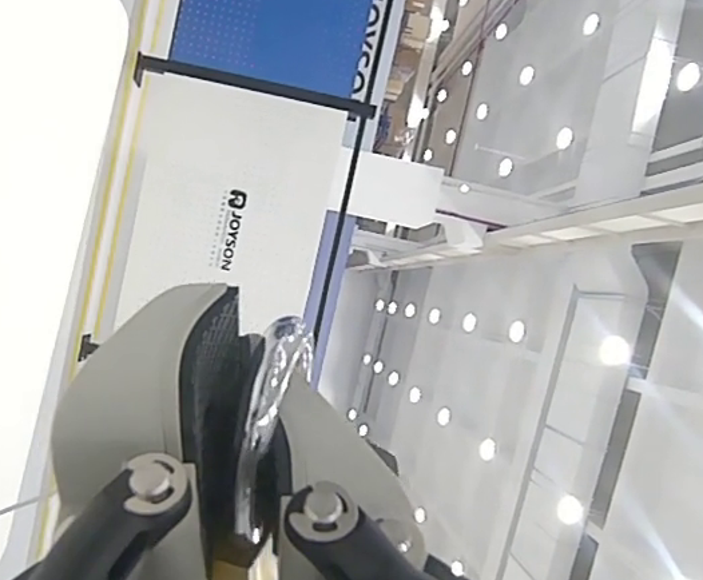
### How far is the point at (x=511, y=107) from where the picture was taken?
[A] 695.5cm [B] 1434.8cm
[A] 695.5cm

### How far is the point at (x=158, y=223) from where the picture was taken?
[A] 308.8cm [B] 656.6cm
[A] 308.8cm

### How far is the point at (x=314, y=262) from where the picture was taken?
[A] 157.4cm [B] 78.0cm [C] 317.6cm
[C] 317.6cm

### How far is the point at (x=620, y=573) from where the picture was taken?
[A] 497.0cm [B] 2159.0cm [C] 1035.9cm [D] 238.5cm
[A] 497.0cm

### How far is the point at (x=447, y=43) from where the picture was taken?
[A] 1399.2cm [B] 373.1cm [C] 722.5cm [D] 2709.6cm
[C] 722.5cm

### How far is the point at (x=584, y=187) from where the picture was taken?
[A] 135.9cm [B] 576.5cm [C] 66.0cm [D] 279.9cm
[B] 576.5cm

